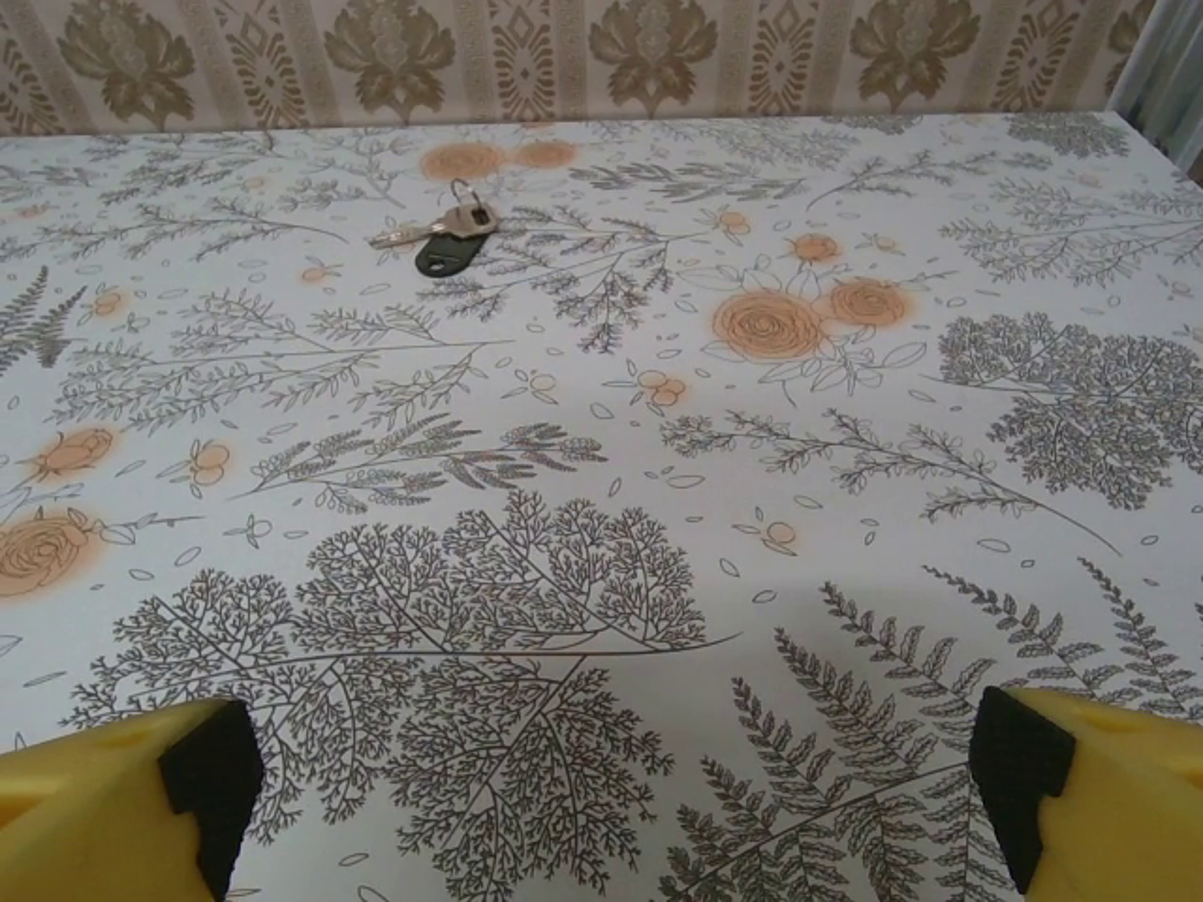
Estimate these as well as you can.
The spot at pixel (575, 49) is 2.0 centimeters above the table.
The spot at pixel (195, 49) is 2.6 centimeters above the table.
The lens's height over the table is 17.1 centimeters.
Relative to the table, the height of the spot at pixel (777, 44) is 2.0 centimeters.
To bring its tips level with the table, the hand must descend 7.8 centimeters.
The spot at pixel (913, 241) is 0.0 centimeters above the table.
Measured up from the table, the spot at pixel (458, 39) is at 2.6 centimeters.
